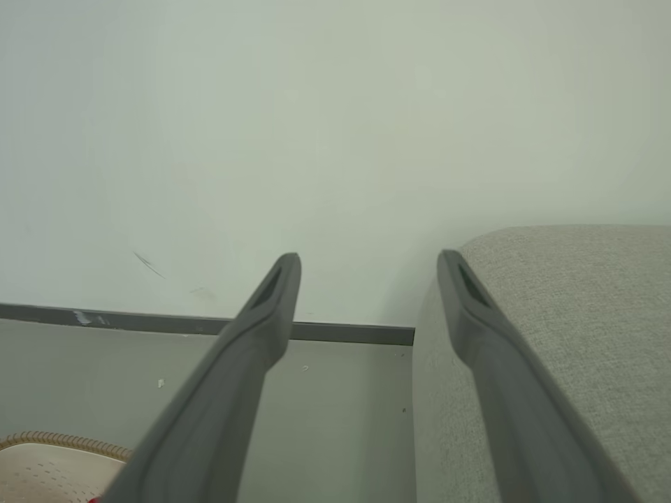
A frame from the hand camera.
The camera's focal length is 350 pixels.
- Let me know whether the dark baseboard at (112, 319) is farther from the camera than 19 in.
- yep
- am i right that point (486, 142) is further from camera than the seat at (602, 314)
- yep
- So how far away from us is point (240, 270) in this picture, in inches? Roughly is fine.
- 22 in
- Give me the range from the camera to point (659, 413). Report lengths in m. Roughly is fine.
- 0.16 m
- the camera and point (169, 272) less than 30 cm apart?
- nope
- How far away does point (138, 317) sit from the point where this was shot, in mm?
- 678 mm
